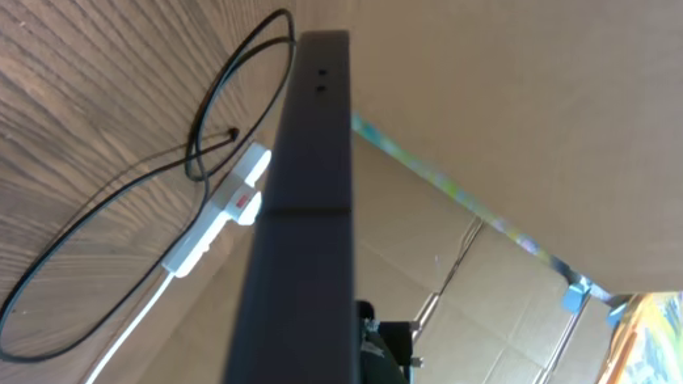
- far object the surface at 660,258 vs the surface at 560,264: The surface at 560,264.
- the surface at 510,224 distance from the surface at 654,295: 423 millimetres.
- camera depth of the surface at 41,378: 417 millimetres.
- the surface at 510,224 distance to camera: 1008 millimetres.
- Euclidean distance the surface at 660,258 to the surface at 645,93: 419 millimetres.
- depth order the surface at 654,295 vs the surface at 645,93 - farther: The surface at 654,295.
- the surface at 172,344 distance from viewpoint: 901 millimetres.
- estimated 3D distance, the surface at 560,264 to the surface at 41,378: 1044 millimetres.
